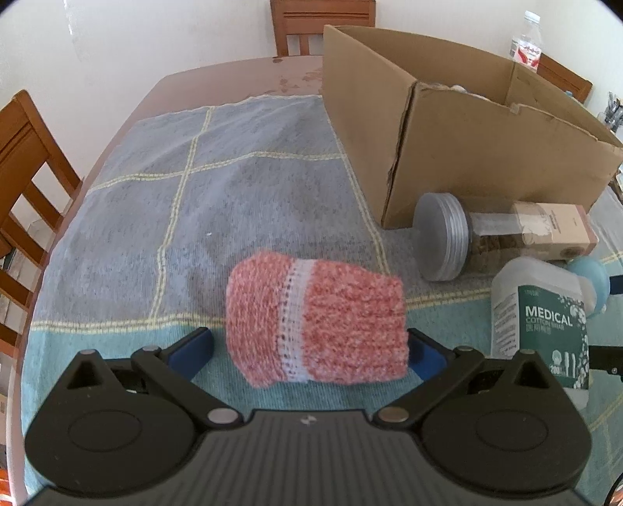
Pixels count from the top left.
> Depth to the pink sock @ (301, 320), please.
Around 11.8 centimeters.
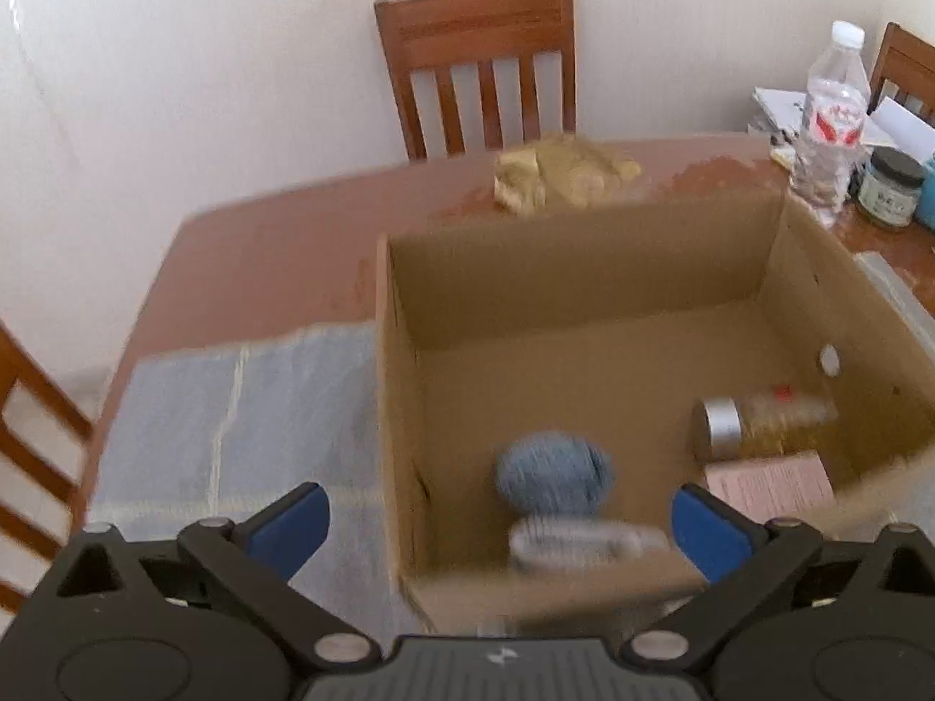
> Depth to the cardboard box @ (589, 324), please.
Around 40.0 centimeters.
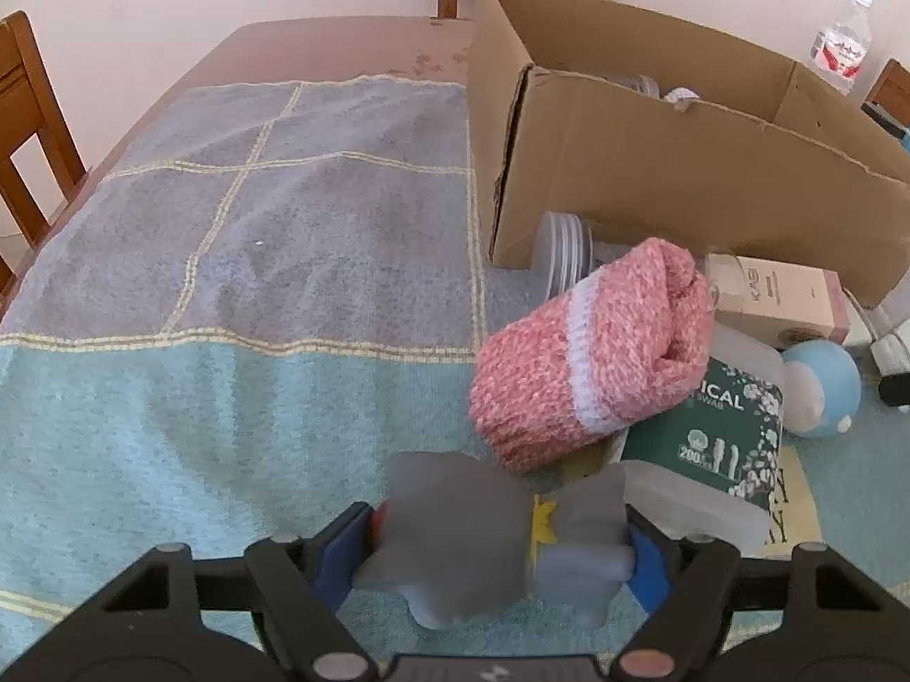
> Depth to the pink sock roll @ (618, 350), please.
Around 13.8 centimeters.
